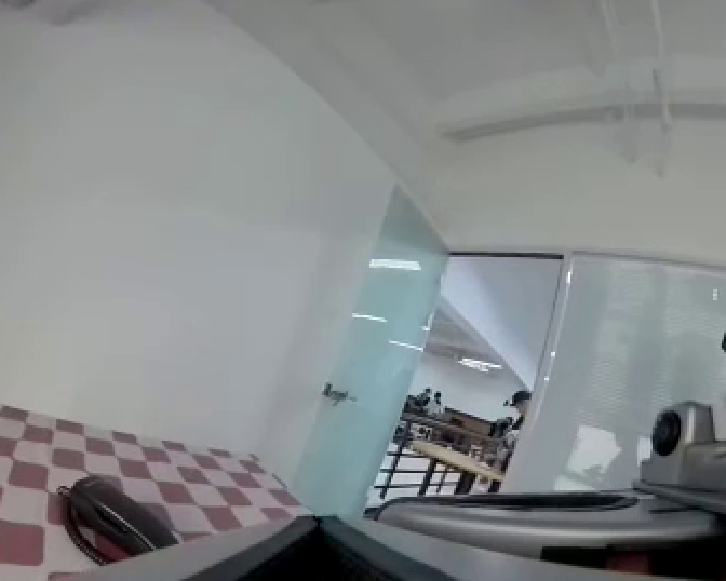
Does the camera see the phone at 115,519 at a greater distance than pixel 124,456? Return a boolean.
false

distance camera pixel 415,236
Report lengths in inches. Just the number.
93.4

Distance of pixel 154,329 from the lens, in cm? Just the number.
117.7

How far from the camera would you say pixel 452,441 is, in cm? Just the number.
305.5

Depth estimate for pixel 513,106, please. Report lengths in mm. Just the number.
2442

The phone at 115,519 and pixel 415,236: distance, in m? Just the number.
2.305

